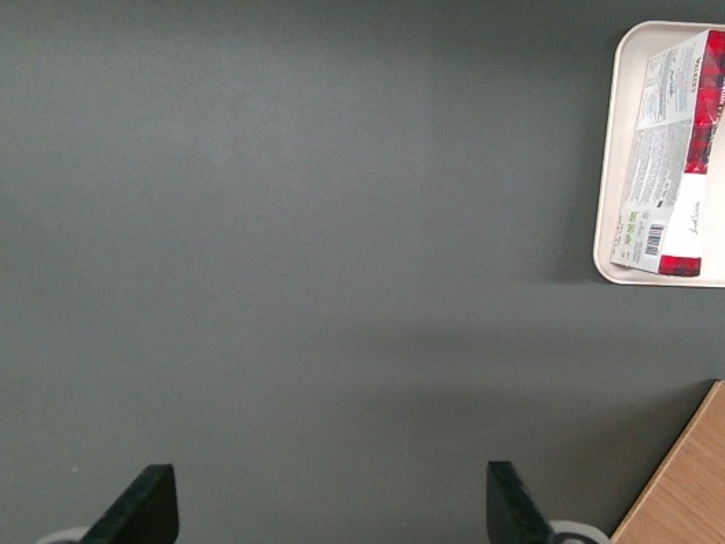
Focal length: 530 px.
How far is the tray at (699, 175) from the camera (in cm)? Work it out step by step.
Actual size ≈ 26.7 cm
Edges: (696, 286), (705, 24)
Size in the image = √((705 − 696)² + (286 − 24)²) = 262 px
Distance from the camera = focal length × actual size / size in the image = 530 × 26.7 / 262 = 54.0 cm
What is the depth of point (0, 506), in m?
0.620
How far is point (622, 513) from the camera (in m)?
0.635
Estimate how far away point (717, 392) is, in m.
0.594
